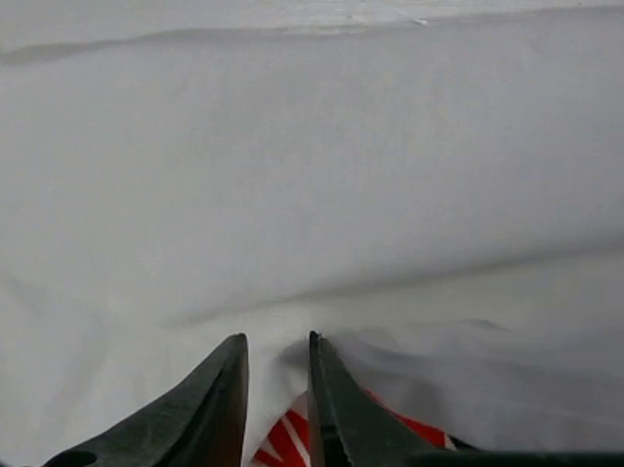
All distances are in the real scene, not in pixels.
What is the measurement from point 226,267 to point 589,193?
0.102 meters

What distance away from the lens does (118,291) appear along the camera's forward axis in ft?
0.677

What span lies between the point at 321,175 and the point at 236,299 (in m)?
0.048

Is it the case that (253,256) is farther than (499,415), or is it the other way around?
(253,256)

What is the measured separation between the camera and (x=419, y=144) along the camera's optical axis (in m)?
0.144

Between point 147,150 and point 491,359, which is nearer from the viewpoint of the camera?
point 491,359

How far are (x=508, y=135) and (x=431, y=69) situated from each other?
2.4 cm

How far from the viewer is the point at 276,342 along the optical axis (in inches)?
6.89

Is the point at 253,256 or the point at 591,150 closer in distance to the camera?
the point at 591,150

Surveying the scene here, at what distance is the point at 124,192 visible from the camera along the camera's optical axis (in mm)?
198

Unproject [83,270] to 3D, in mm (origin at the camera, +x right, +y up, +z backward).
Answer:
(-82, -13, -214)

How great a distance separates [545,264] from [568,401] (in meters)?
0.034

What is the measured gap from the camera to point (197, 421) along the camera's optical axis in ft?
0.303

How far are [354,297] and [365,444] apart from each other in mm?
82

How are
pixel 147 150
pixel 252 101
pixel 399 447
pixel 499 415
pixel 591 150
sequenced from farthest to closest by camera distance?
pixel 147 150 → pixel 252 101 → pixel 499 415 → pixel 591 150 → pixel 399 447

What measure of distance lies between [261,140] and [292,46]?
26 mm

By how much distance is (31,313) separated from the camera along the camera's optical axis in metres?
0.235

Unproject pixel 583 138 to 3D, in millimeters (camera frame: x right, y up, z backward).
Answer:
(56, 20, -127)

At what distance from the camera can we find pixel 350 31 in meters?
0.153

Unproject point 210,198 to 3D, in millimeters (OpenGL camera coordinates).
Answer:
(-30, 10, -181)

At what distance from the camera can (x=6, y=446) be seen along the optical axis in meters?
0.259

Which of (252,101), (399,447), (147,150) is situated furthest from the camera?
(147,150)

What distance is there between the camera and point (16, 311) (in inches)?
9.47
